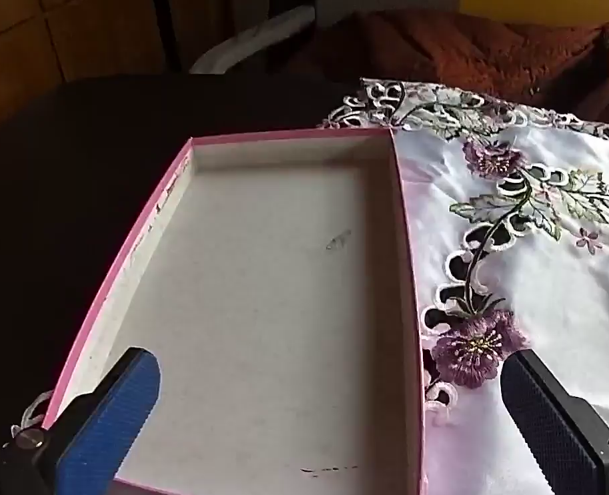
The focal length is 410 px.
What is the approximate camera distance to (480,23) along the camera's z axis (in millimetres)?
700

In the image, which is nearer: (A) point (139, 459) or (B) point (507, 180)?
(A) point (139, 459)

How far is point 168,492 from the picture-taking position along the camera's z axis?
6.01 inches

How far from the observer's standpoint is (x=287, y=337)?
0.238 metres

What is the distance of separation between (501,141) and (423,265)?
0.201 m

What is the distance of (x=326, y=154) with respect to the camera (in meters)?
0.359

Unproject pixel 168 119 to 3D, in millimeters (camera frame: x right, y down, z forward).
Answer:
(-178, -164, 493)

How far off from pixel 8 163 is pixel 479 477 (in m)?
0.659

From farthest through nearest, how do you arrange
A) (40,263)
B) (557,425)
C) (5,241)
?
1. (5,241)
2. (40,263)
3. (557,425)

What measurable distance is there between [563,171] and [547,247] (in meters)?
0.122

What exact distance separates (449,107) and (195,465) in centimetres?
41.7

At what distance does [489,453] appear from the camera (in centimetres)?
17.1

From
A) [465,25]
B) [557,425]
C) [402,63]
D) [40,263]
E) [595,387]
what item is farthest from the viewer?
[465,25]

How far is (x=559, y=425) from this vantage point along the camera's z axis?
71 millimetres

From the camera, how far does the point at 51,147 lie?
1.615 ft

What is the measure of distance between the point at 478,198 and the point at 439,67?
0.396 meters

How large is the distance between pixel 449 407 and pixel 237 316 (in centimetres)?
13.7

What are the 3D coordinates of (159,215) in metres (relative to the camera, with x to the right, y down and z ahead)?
(-0.117, -0.025, 0.316)

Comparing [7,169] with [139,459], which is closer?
[139,459]

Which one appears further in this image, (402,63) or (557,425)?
(402,63)

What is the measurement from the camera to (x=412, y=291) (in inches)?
8.34

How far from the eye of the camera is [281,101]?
0.486 meters

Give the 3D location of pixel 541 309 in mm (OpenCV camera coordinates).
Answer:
(151, 41, 229)
